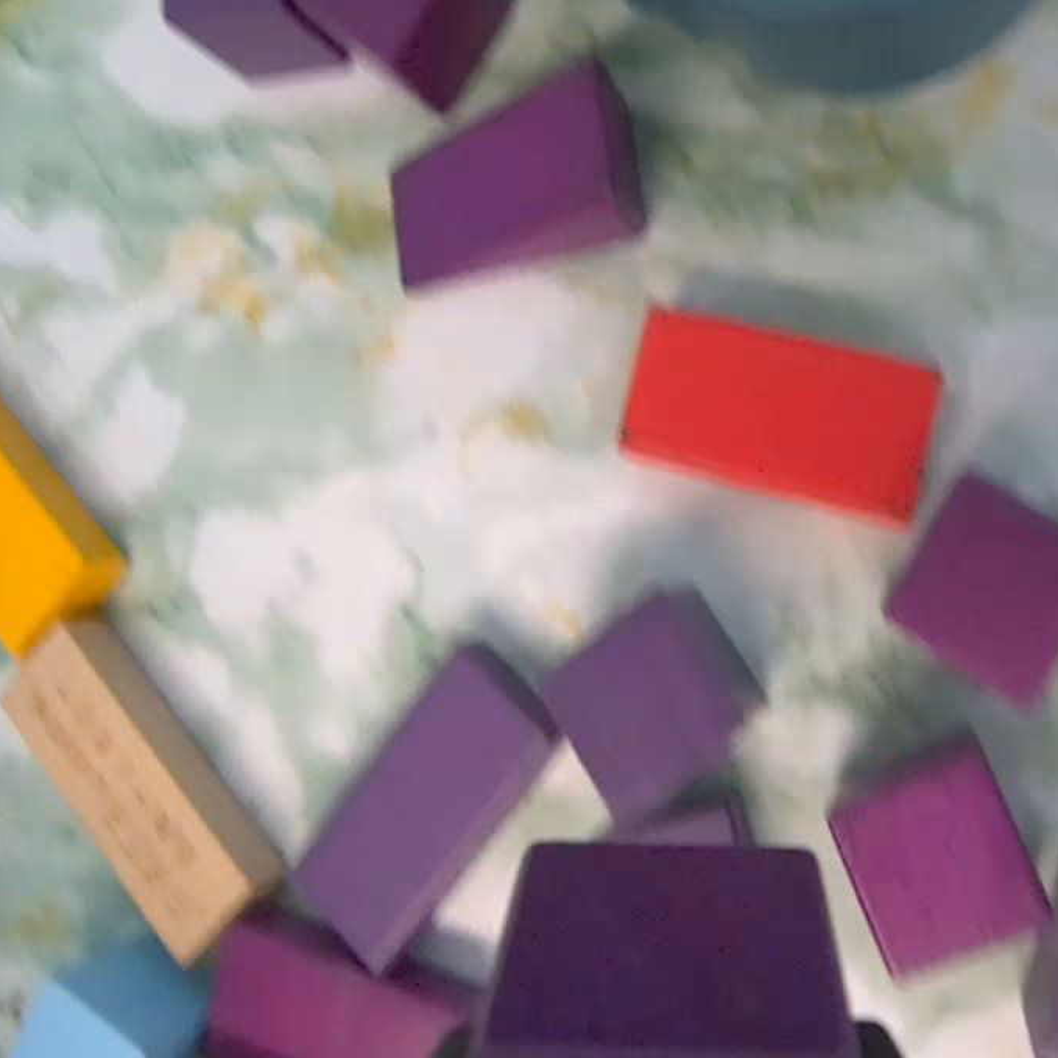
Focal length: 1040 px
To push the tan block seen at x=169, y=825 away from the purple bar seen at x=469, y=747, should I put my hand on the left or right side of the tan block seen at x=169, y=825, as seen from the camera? right
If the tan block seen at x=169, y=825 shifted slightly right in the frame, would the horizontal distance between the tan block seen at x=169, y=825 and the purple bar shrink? yes
